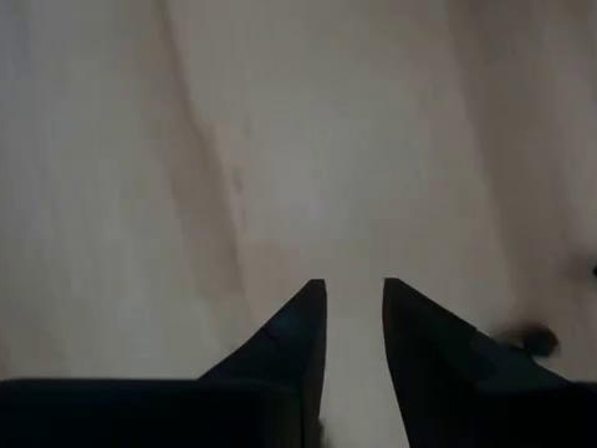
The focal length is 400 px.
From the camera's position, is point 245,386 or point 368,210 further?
point 368,210

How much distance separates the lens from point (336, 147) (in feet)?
0.562

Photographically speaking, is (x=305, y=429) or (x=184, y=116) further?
(x=184, y=116)

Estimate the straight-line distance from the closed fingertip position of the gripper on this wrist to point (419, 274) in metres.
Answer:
0.070

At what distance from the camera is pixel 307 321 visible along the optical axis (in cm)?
7.8

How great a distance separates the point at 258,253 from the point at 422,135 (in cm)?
8.6

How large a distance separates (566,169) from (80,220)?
21.2 centimetres

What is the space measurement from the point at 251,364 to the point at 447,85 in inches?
5.76

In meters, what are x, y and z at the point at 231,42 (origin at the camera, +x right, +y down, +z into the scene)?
(-0.029, -0.078, 0.176)

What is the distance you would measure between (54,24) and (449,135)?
18.3 cm

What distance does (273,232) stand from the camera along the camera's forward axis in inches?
6.93

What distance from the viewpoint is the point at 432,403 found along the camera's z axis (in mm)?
73

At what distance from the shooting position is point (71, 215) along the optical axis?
18.9cm

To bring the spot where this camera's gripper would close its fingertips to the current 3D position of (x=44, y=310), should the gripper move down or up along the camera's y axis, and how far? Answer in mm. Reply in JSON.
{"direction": "down", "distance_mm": 21}

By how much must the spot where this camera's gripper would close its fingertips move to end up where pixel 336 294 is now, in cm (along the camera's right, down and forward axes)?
(0.2, 1.1, 6.5)

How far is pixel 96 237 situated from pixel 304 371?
15.4 centimetres

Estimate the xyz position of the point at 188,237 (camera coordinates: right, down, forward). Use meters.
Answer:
(-0.049, 0.006, 0.181)

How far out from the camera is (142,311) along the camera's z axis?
185mm

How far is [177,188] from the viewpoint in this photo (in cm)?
18.1

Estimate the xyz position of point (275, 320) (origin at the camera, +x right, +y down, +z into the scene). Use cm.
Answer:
(-0.4, 1.9, 7.9)

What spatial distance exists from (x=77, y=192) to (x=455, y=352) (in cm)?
18.0

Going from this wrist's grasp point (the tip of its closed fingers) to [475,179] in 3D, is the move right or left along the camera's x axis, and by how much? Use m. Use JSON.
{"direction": "right", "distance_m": 0.059}

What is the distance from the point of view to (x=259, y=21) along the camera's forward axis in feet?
0.571

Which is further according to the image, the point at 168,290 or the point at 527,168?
the point at 168,290

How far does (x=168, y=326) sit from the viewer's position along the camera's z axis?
0.184 m

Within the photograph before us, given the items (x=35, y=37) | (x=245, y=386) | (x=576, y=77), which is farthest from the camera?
(x=35, y=37)

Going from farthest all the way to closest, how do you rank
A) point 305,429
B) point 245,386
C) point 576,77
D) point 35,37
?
point 35,37, point 576,77, point 305,429, point 245,386
